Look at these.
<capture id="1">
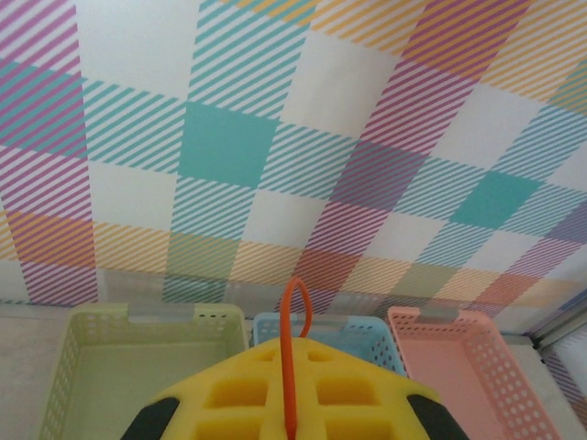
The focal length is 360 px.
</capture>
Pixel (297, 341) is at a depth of 3.4 inches.
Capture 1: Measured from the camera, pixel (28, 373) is 16.9 inches away.
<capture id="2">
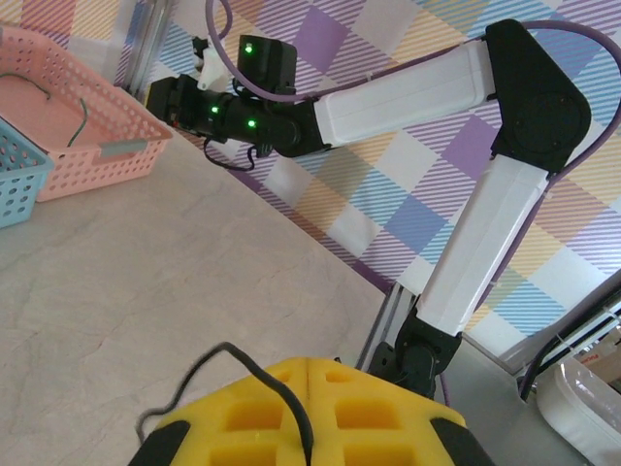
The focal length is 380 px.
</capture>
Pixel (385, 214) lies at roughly 29.7 inches from the camera.
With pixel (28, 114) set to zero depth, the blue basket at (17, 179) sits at -7.7 inches.
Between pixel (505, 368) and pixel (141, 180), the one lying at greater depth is pixel (505, 368).
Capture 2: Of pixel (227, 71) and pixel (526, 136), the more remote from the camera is pixel (227, 71).
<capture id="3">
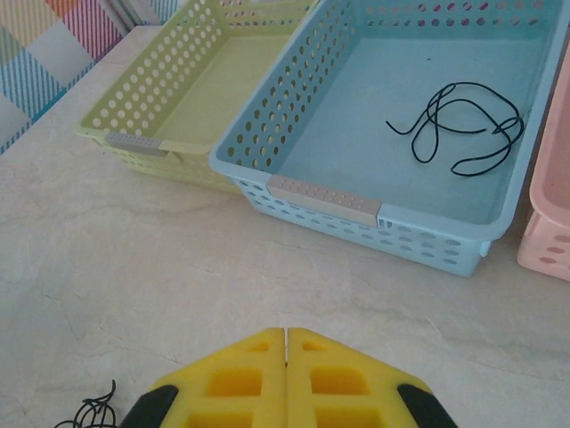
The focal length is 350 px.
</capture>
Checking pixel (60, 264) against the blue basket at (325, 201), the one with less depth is the blue basket at (325, 201).
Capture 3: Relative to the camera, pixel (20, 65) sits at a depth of 24.5 inches.
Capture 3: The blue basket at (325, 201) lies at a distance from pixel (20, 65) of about 27.1 inches.
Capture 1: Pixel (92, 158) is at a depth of 14.0 inches.
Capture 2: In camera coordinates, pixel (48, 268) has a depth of 15.5 inches.
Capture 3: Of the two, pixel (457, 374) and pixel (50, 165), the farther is pixel (50, 165).
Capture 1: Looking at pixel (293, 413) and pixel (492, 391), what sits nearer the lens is pixel (293, 413).
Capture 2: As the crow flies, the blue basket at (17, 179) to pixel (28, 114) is 10.6 inches.
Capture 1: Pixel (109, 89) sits 12.2 inches from the camera.
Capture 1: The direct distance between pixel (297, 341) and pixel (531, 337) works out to 35.0 inches.
